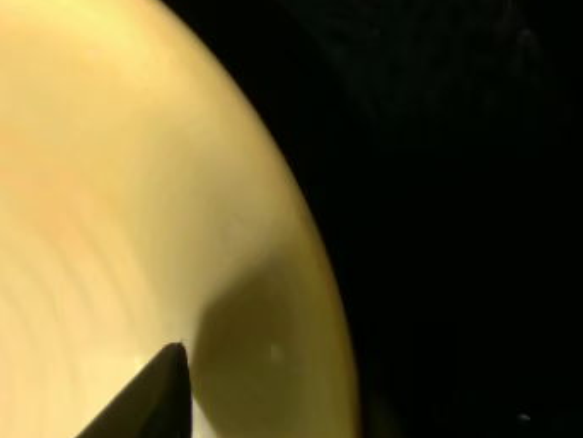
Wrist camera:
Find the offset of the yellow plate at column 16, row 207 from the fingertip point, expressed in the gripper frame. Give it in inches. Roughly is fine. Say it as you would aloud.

Two inches left / one inch up / one inch forward

